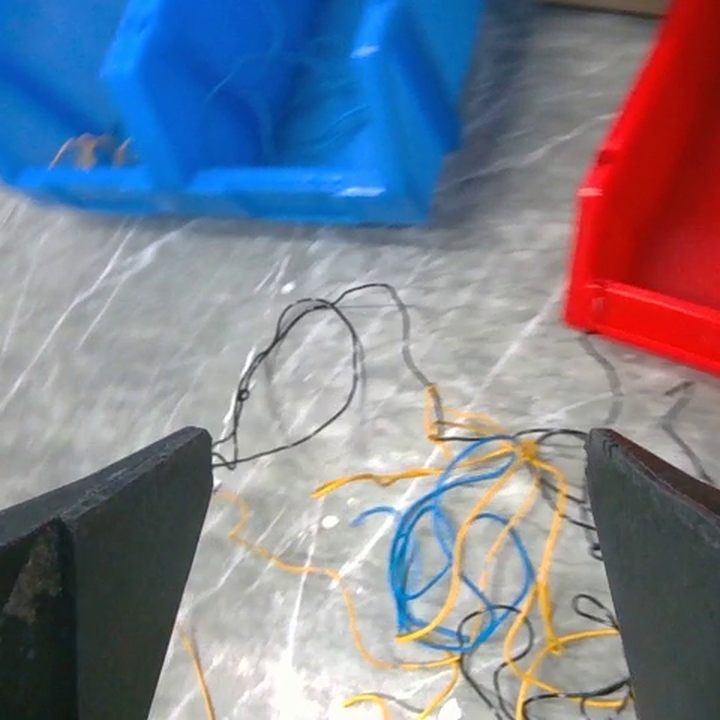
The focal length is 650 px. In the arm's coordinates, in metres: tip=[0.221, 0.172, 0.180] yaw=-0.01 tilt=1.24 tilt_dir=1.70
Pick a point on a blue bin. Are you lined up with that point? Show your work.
Blue bin: at (233, 108)
Where the gripper would land if lowered vertically: (543, 515)
Offset right in the picture ~ -0.165 m
Offset up in the picture ~ 0.241 m
Picture right, in the arm's axes = (cos(yaw), sin(yaw)) = (cos(-0.01), sin(-0.01)) = (1.000, -0.010)
Picture up, in the arm's axes = (-sin(yaw), cos(yaw)) = (0.010, 1.000)
Move = offset right * picture right + offset up * picture up = -0.165 * (1.000, -0.010) + 0.241 * (0.010, 1.000) = (-0.163, 0.243) m
New position = tip + move = (0.221, 0.172) + (-0.163, 0.243) = (0.058, 0.415) m
Distance to move = sqrt((-0.163)**2 + 0.243**2) = 0.293 m
Lined up (within 0.02 m)? 0.293 >= 0.02, so no
